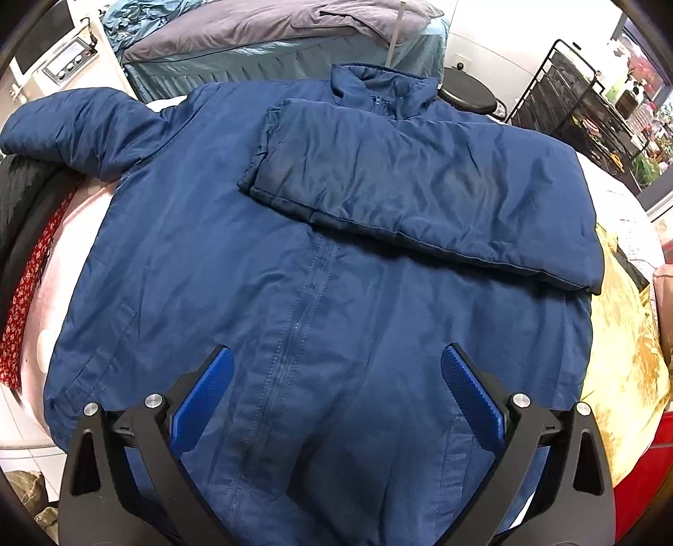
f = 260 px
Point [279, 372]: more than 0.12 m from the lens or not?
Yes

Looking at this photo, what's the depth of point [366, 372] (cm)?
19.7 cm

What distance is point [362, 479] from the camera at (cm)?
15.6 cm

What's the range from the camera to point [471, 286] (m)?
0.207 m

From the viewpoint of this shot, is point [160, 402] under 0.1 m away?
Yes

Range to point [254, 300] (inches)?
8.5 in

